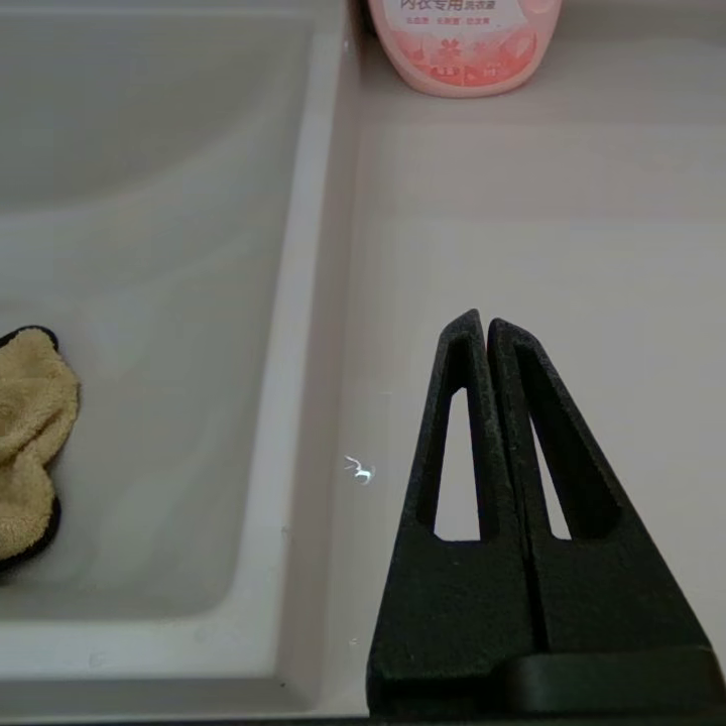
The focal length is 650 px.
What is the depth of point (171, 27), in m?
0.348
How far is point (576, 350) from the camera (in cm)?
30.7
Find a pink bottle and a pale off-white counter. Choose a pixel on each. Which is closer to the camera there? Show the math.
Pink bottle: at (466, 40), depth ≈ 36.2 cm
Pale off-white counter: at (702, 303), depth ≈ 32.0 cm
Depths: 32.0 < 36.2
Answer: pale off-white counter
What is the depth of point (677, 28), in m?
0.431
